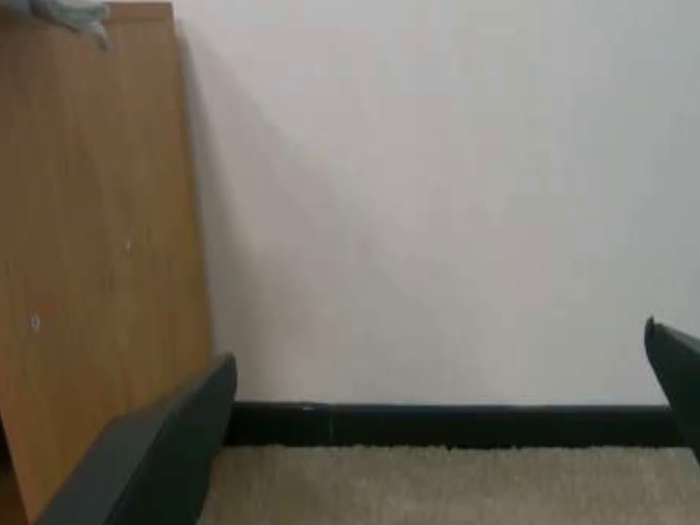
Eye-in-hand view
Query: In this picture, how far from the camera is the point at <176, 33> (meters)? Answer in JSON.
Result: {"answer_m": 0.593}
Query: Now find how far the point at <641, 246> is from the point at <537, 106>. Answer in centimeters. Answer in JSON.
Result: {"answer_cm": 19.5}
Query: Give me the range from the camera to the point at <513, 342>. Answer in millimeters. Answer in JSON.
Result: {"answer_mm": 654}
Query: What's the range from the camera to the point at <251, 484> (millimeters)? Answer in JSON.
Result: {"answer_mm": 662}
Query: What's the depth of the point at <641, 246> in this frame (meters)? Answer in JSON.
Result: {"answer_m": 0.606}
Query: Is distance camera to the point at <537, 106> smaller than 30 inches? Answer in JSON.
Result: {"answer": true}
